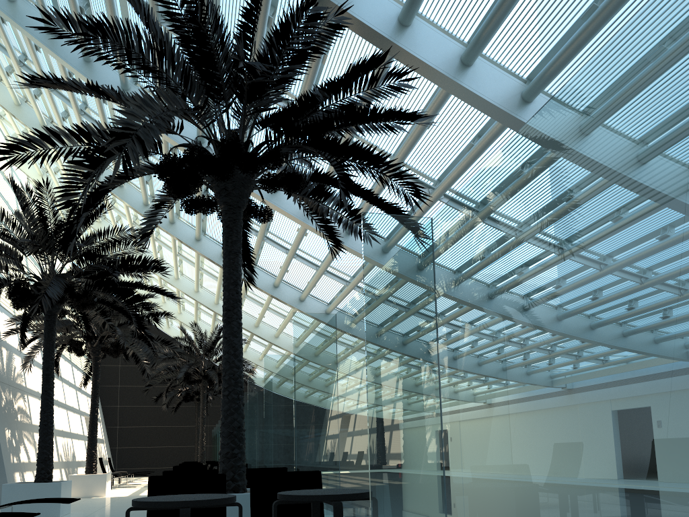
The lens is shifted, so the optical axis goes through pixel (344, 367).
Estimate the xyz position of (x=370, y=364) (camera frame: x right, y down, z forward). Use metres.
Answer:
(0.17, -0.02, 3.81)

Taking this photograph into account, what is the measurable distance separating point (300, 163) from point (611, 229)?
712 cm

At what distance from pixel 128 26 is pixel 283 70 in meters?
1.61

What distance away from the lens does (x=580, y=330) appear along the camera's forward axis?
8.19 feet

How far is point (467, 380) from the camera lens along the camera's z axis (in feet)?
11.5

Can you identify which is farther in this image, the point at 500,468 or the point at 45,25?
the point at 45,25

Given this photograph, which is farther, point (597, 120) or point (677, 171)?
point (597, 120)

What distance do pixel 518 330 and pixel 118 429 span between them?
1389 inches

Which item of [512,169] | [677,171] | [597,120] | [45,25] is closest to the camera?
[677,171]

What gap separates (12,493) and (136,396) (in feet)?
84.0

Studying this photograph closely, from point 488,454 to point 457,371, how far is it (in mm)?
613

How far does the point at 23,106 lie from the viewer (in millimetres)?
18105

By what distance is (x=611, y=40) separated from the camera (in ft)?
7.64

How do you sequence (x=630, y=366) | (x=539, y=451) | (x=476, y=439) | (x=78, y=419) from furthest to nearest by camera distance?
(x=78, y=419) > (x=476, y=439) > (x=539, y=451) > (x=630, y=366)

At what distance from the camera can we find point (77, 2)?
11075 millimetres

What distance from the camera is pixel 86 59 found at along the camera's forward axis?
41.3 ft

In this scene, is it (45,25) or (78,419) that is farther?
(78,419)

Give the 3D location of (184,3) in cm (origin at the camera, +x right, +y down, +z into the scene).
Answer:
(-179, -408, 656)

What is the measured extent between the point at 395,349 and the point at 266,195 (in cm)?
1029

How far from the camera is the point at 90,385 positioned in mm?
32392

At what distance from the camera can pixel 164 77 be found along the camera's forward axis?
6281 mm

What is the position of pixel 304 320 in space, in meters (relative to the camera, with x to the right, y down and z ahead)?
(-0.46, -0.54, 6.70)

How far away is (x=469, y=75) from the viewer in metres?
7.75
